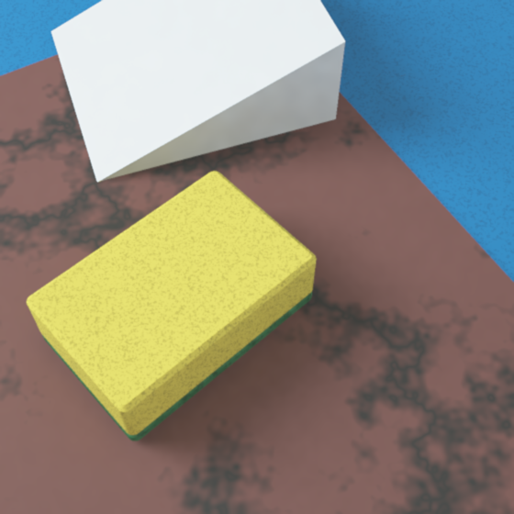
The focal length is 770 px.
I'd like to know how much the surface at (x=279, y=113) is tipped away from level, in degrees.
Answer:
90
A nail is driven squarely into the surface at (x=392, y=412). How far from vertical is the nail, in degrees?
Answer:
0
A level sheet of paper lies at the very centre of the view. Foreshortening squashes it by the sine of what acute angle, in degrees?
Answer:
56
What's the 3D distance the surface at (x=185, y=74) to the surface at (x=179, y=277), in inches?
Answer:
5
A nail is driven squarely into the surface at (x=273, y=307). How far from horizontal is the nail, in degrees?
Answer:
0
